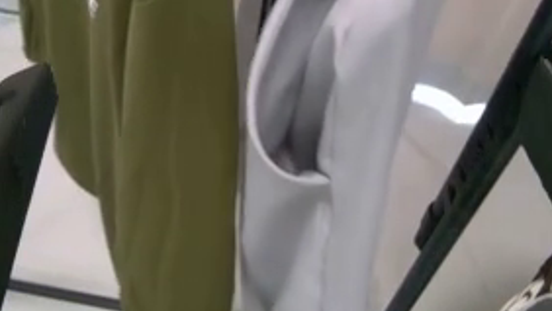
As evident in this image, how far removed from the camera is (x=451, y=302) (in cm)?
121.6

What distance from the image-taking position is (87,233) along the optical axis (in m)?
1.144

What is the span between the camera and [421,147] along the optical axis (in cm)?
143.4

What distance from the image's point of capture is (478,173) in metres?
0.564

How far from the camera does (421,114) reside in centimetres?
148.0

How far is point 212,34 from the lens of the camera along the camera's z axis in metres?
0.268

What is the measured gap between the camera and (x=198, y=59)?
277 mm
